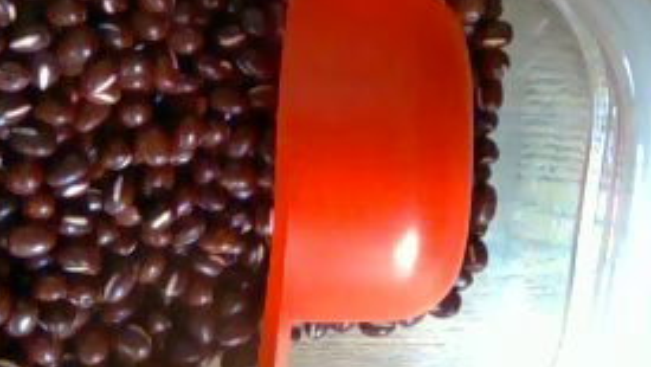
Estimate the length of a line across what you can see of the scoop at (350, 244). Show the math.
Physical size ~ 2.8 cm
Opposite edges: (274, 237), (462, 256)
Size in the image = sqrt((462 - 274)**2 + (256 - 237)**2) = 189 px
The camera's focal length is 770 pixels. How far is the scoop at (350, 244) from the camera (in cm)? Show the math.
Distance = focal length * physical size / size in the image = 770 * 2.8 / 189 = 11.4 cm
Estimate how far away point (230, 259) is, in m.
0.14
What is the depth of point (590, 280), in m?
0.12
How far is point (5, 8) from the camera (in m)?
0.12
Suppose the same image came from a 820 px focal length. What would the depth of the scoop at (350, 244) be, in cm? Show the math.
Distance = focal length * physical size / size in the image = 820 * 2.8 / 189 = 12.1 cm
